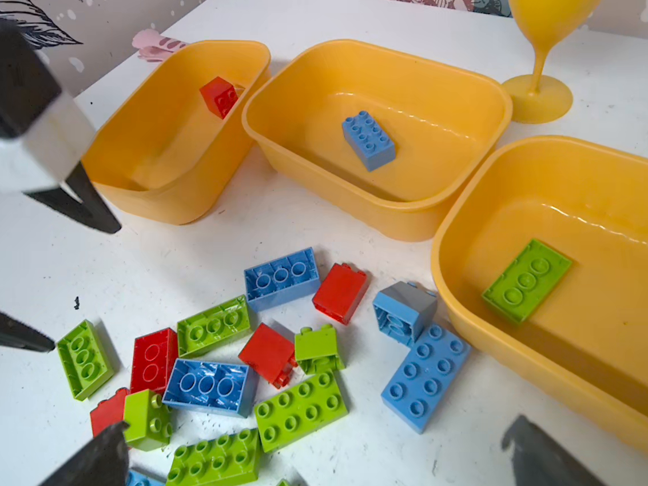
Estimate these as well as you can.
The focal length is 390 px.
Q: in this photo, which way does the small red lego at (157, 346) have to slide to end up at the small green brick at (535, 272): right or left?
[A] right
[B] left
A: [A]
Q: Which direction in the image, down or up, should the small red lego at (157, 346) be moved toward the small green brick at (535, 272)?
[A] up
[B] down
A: [A]
